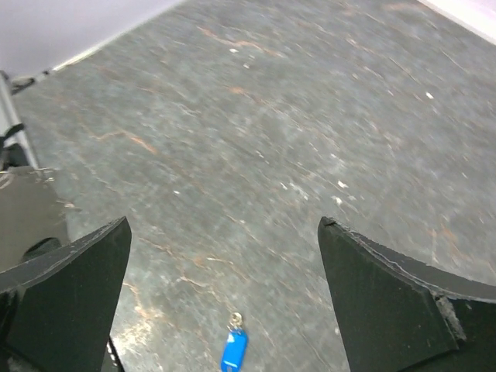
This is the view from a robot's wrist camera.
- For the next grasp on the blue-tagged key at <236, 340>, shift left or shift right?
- Relative to the gripper, the blue-tagged key at <236, 340> is on the right.
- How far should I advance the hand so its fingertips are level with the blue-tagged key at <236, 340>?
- The approach-axis offset between the TCP and the blue-tagged key at <236, 340> is 2.2cm.
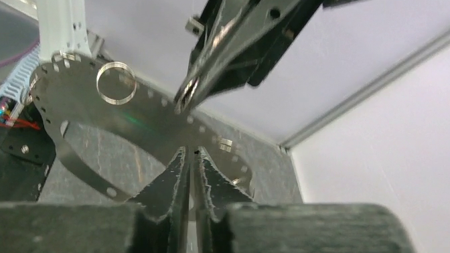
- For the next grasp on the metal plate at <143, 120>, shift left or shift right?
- Relative to the gripper, the metal plate at <143, 120> is on the left.
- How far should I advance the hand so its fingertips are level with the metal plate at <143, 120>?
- The approach-axis offset between the TCP and the metal plate at <143, 120> is 2.9cm.
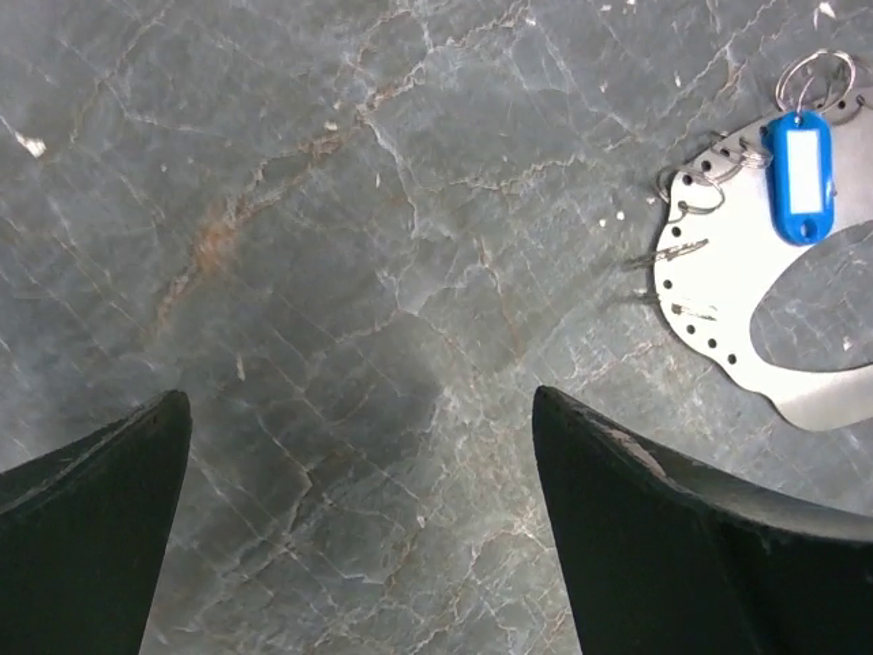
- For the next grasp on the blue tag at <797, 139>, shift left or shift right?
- Relative to the gripper, the blue tag at <797, 139> is on the right.
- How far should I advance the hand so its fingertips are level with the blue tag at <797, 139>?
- The approach-axis offset between the TCP and the blue tag at <797, 139> is 10.4cm.
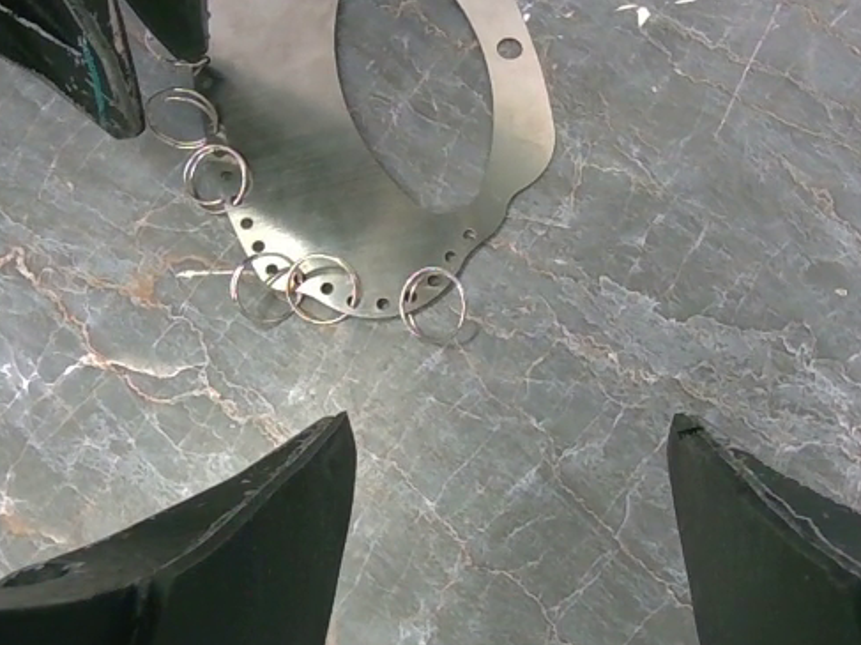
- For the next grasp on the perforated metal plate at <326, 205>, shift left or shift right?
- Relative to the gripper, the perforated metal plate at <326, 205> is on the left.
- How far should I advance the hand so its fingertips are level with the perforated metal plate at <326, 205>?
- The approach-axis offset between the TCP and the perforated metal plate at <326, 205> is 11.7cm.
